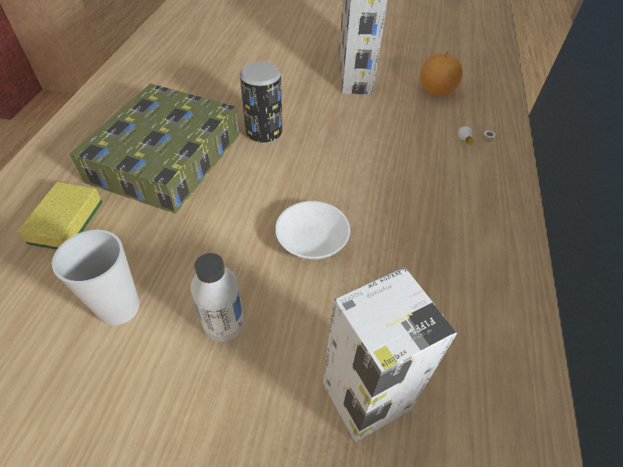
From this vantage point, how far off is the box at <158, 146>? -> 68.8 centimeters
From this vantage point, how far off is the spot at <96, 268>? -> 55.1 centimeters
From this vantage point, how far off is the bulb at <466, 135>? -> 79.7 centimeters
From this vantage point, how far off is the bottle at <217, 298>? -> 48.3 centimeters
